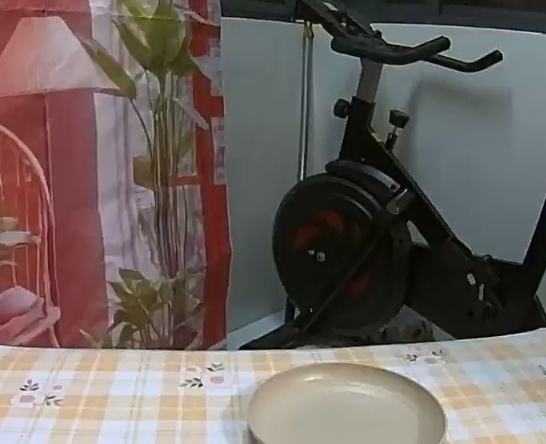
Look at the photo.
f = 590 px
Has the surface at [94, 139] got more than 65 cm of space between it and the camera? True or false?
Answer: true
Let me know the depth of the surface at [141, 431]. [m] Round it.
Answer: I'd say 0.54 m.
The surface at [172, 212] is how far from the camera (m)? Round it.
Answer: The surface at [172, 212] sits about 1.16 m away.
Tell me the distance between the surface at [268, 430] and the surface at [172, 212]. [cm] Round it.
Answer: My estimate is 68 cm.
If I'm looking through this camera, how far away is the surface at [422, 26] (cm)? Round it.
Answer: The camera is 172 cm from the surface at [422, 26].
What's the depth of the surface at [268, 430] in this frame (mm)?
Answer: I'd estimate 544 mm.
